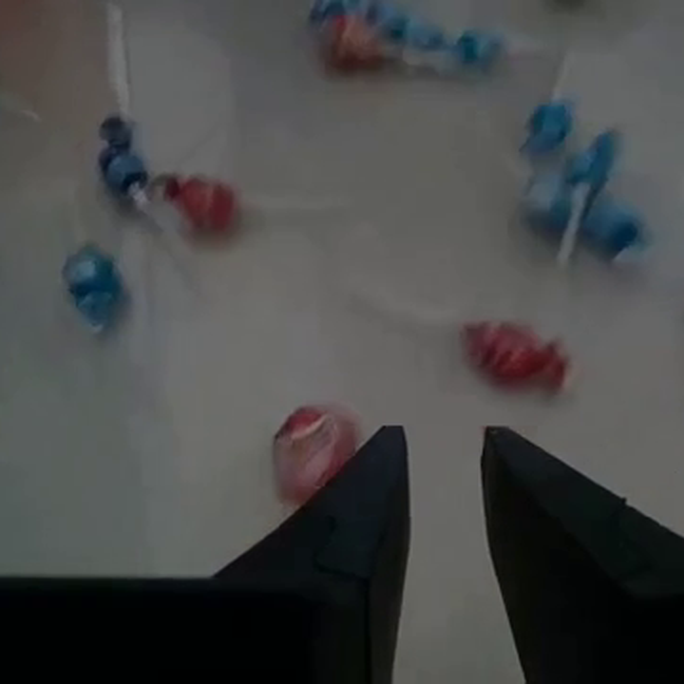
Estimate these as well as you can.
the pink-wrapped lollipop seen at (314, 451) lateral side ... left
